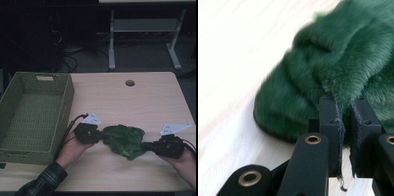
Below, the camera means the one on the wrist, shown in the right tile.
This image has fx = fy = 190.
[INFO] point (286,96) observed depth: 12.8 centimeters.
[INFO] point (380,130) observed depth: 7.3 centimeters.
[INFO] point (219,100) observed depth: 18.0 centimeters.
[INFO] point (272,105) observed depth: 13.4 centimeters.
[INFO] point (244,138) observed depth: 16.2 centimeters.
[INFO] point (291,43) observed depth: 21.7 centimeters.
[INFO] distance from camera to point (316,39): 11.7 centimeters.
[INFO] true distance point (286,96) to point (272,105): 1.3 centimeters.
